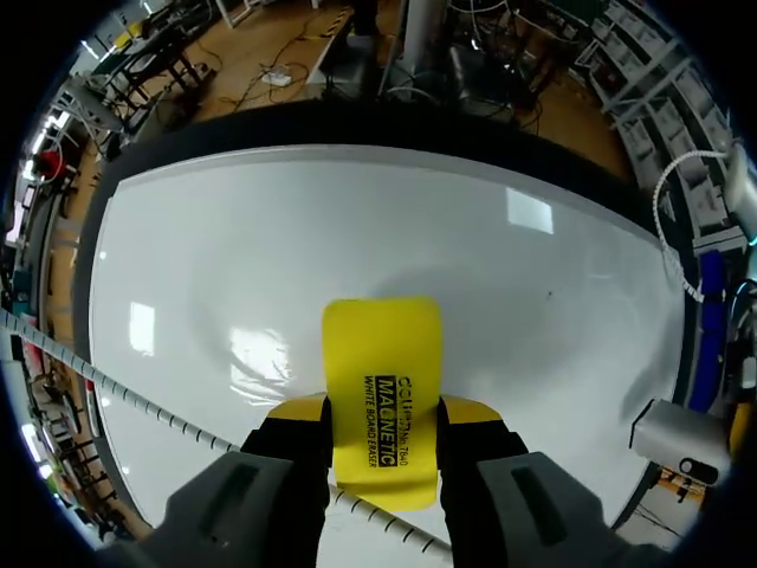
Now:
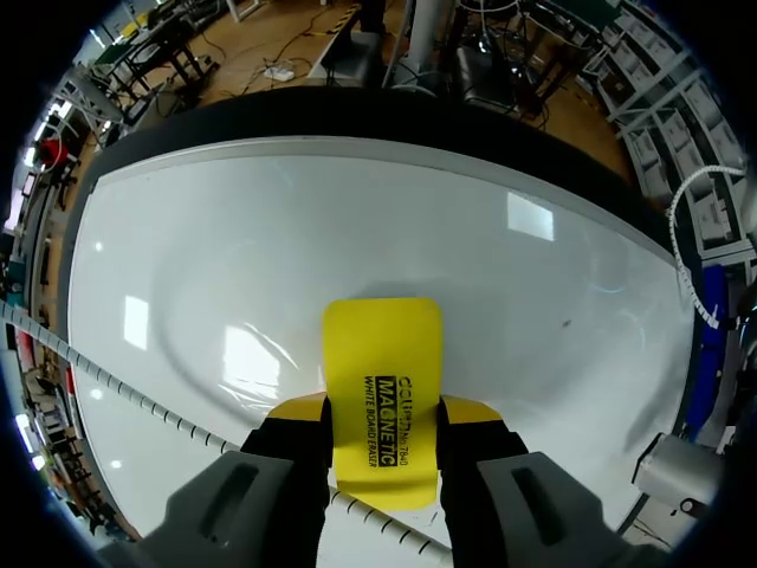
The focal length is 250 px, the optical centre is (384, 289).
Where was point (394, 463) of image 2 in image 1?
moved
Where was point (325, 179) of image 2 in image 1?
[348, 180]
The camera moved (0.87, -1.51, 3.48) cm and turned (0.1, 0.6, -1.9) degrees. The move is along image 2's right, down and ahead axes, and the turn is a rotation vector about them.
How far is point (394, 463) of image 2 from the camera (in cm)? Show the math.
Same point in image 1: it moved, so can't triangulate
Depth by eye: about 8.8 cm
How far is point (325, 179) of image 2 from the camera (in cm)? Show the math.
Same point in image 1: (348, 180)
Lens distortion: too large to triangulate
Depth by eye: about 13.1 cm
